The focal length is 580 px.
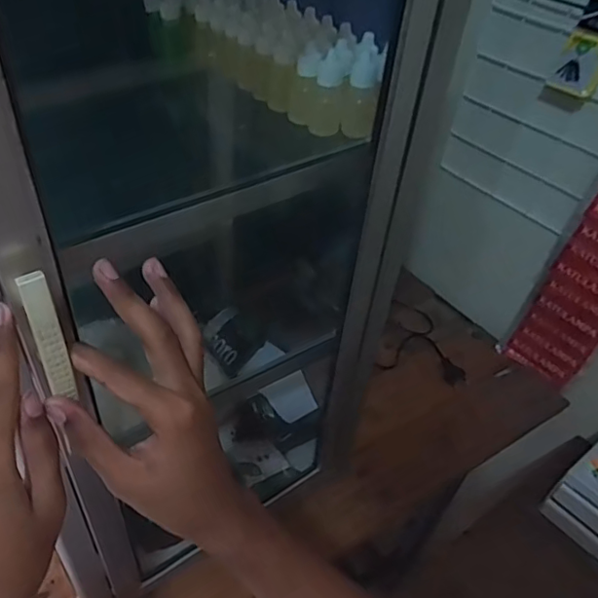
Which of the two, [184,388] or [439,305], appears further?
[439,305]

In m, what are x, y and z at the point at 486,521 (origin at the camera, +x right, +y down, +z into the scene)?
(0.241, 0.298, 0.791)

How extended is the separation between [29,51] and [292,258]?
1.623ft

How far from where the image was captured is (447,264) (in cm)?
99.8

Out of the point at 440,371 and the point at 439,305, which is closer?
the point at 440,371

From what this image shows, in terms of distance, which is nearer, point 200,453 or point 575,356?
point 200,453

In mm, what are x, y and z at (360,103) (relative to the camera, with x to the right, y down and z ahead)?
(41, -141, 437)

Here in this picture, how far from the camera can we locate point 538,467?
985 millimetres

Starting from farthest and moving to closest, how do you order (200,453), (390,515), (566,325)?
(566,325), (390,515), (200,453)

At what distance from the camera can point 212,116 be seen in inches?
25.63

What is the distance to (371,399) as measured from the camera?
0.845 m

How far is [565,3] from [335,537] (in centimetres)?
67.9

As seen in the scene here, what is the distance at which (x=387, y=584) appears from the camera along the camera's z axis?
1148 millimetres

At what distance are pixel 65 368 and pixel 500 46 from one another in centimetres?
72.4

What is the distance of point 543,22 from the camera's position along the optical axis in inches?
29.35

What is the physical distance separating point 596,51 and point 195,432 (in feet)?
2.110

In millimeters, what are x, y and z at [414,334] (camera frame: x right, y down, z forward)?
(176, 61, 956)

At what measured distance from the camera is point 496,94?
0.836 m

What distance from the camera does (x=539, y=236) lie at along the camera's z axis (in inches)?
33.43

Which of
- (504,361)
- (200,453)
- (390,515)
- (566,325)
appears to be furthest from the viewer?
(504,361)

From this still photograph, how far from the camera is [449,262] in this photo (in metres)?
0.995

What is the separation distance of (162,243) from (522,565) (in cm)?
62.9

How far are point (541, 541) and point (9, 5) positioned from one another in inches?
34.04
